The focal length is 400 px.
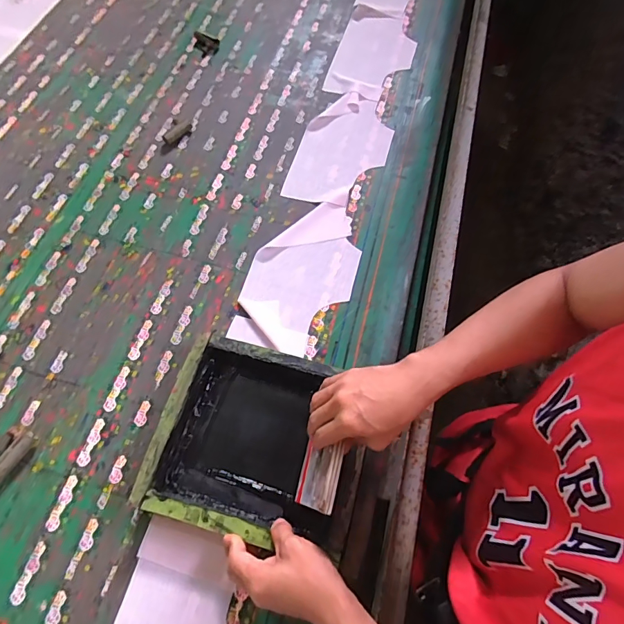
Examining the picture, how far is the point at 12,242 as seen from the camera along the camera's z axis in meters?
0.702

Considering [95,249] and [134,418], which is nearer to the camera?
[134,418]

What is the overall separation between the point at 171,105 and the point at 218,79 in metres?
0.118

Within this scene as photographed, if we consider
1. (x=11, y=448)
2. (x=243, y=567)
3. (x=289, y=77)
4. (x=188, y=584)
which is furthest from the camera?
(x=289, y=77)

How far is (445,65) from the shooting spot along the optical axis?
0.829 meters

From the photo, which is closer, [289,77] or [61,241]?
[61,241]

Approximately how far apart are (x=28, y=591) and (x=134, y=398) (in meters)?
0.240

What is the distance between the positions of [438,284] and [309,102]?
1.557 feet

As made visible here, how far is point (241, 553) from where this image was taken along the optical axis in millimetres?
440

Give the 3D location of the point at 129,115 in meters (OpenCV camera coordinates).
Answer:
(-0.372, -0.405, 0.820)

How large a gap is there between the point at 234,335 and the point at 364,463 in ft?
0.862

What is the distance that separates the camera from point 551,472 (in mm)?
340

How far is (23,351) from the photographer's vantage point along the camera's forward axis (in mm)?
619

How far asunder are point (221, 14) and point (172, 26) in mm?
120

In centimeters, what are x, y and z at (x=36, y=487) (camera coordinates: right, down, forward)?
(-35.8, 22.8, 54.2)

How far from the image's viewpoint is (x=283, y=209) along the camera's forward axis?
70.2 centimetres

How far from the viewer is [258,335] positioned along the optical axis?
60.3 centimetres

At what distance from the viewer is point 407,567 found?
1.607 feet

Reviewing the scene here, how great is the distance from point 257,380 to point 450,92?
2.356ft

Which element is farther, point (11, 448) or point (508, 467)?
point (11, 448)

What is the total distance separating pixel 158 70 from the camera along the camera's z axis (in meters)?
0.871

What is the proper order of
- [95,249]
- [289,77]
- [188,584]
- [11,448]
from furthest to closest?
[289,77] → [95,249] → [11,448] → [188,584]

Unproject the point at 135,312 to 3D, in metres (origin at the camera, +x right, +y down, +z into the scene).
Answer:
(-0.276, -0.001, 0.638)
